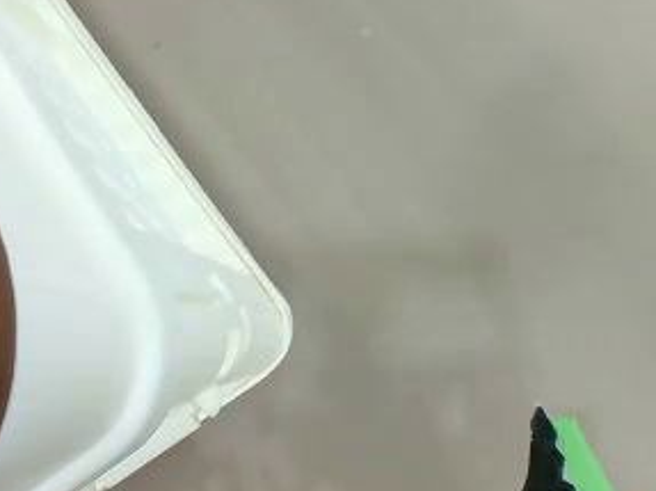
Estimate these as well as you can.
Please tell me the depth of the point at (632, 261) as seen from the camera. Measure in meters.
Roughly 0.243 m from the viewpoint.

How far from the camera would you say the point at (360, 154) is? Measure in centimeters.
Around 25.1 cm.

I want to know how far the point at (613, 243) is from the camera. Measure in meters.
It's roughly 0.244 m from the lens.

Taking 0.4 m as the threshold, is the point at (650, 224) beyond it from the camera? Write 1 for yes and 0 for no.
0

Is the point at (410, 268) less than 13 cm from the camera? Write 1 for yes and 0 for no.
0

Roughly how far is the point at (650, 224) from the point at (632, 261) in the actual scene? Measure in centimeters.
Estimated: 1.3 cm.

